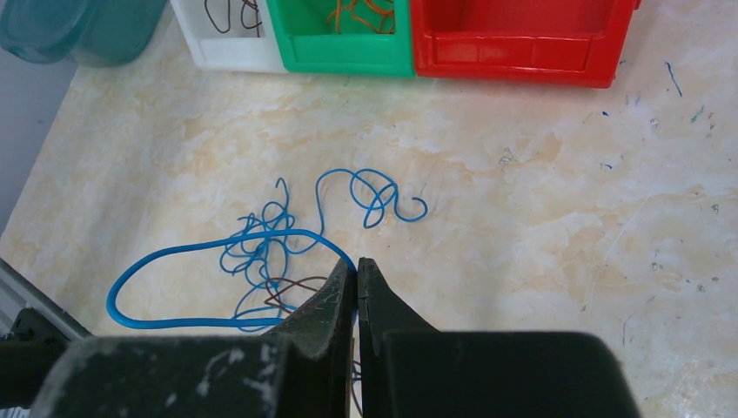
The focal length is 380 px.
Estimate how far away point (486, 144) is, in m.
0.26
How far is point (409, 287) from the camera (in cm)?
25.6
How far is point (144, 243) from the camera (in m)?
0.39
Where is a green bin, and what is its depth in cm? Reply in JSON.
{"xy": [357, 51], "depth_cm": 27.7}
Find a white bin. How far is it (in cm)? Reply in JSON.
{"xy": [242, 50], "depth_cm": 33.6}
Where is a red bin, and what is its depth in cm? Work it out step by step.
Pixel: (544, 41)
Edge pixels: (413, 43), (622, 43)
Apparent span = 622 − 413 = 209 px
Actual span ≈ 11.8 cm
Depth = focal length × actual span / apparent span = 380 × 11.8 / 209 = 21.5 cm
